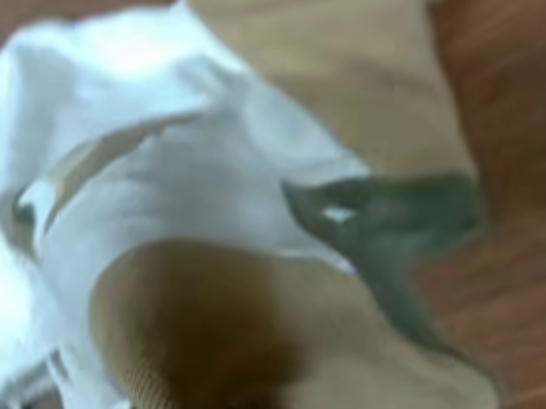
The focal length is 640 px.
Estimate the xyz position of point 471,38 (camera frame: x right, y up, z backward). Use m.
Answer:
(0.067, 0.057, -0.228)

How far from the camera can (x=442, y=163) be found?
23.4 cm

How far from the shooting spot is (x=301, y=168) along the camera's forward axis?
244 mm

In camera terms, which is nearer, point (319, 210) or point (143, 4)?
point (319, 210)

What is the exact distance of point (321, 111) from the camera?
0.792ft

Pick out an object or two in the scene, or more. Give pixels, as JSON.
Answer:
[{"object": "tan fabric", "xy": [222, 334]}]

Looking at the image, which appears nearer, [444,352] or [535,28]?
[535,28]

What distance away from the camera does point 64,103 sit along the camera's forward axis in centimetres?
28.1

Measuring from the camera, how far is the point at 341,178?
0.789 feet

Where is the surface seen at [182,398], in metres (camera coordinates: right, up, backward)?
(-0.012, -0.026, -0.085)

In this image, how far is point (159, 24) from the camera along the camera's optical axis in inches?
10.30

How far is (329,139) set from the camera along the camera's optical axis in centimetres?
24.1

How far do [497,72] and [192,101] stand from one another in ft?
0.374

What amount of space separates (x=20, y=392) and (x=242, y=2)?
22.2cm

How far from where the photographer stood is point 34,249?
29.2 cm

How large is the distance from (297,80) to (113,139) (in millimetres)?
86

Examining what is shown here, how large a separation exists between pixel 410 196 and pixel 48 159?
0.530 feet

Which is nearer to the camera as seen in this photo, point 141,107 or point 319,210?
point 319,210
